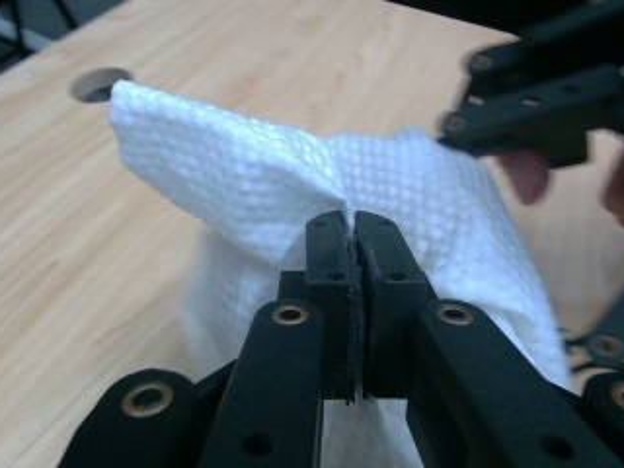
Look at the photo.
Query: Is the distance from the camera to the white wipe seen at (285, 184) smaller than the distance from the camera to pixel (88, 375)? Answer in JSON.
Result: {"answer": true}
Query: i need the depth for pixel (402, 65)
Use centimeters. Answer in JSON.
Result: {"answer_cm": 36.6}
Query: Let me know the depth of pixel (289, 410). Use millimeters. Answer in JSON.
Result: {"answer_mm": 52}
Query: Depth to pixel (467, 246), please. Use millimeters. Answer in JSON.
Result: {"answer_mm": 102}
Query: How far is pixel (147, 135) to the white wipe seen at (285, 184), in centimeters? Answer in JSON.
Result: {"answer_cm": 3.6}
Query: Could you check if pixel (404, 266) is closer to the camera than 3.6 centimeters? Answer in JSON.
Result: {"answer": false}
